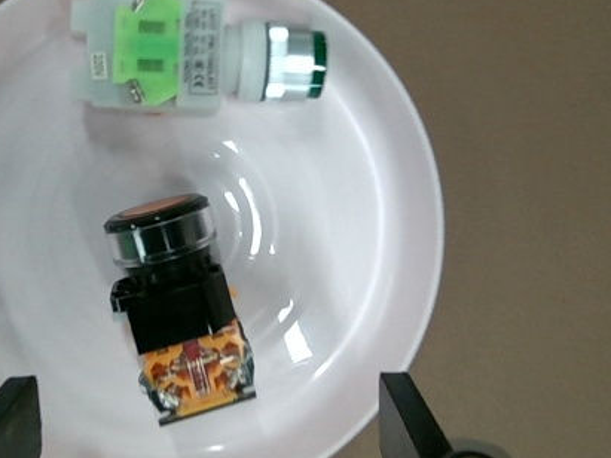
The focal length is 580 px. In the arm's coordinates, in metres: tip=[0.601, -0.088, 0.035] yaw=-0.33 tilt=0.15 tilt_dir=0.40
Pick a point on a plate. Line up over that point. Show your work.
Plate: pixel (8, 173)
Where the gripper would land: (206, 362)
Offset right in the picture ~ -0.067 m
Offset up in the picture ~ 0.060 m
Picture right, in the arm's axes = (cos(yaw), sin(yaw)) = (cos(-0.33), sin(-0.33)) = (0.946, -0.324)
Picture up, in the arm's axes = (-sin(yaw), cos(yaw)) = (0.324, 0.946)
Move = offset right * picture right + offset up * picture up = -0.067 * (0.946, -0.324) + 0.060 * (0.324, 0.946) = (-0.044, 0.078) m
Goal = tip + move = (0.601, -0.088) + (-0.044, 0.078) = (0.557, -0.010) m
Distance to move = sqrt((-0.044)**2 + 0.078**2) = 0.090 m
Lined up before moving (within 0.02 m)? 0.090 >= 0.02, so no
